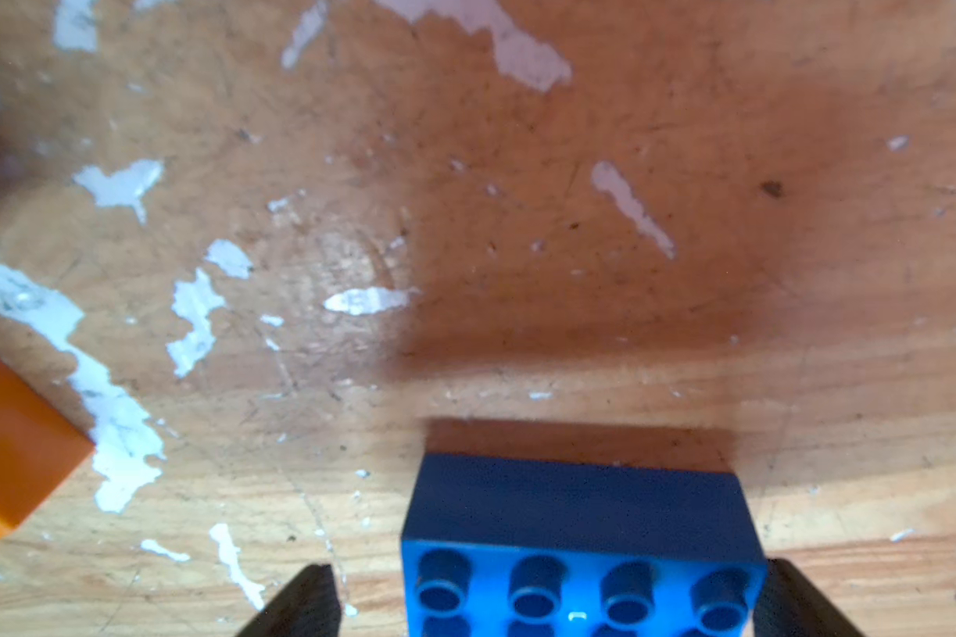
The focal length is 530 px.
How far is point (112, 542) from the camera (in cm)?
12.2
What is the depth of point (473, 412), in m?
0.10
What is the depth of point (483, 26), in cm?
7.2
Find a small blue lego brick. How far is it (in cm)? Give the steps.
Pixel: (603, 567)
Opposite edges: (402, 559), (762, 584)
Size in pixels = sqrt((762 - 402)^2 + (584 - 559)^2) = 361 px
True size: about 6.2 cm
Depth = focal length * true size / size in pixels = 530 * 6.2 / 361 = 9.1 cm
